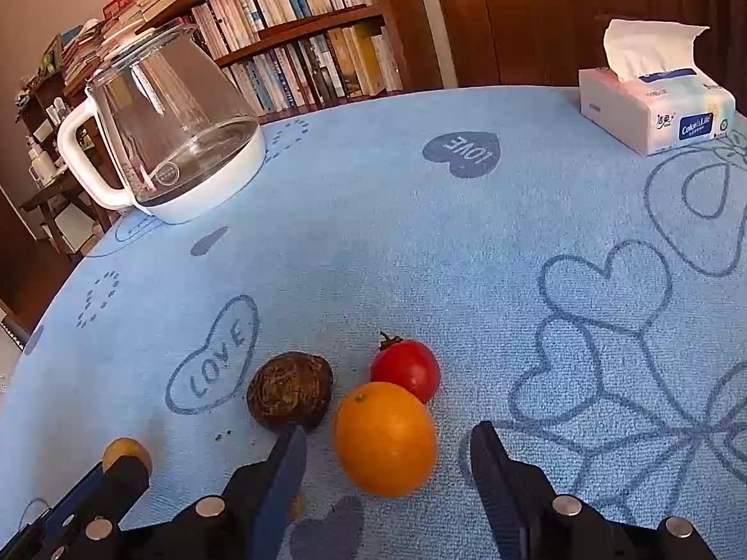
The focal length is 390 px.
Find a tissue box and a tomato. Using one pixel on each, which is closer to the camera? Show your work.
Tissue box: pixel (654, 105), depth ≈ 19.9 cm
Tomato: pixel (407, 368), depth ≈ 15.6 cm
Comparison: 15.6 < 19.9
Closer to the camera: tomato
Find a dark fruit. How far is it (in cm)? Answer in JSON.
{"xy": [289, 390], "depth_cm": 16.5}
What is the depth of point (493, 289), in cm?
19.3
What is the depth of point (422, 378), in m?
0.156
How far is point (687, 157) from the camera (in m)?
0.215
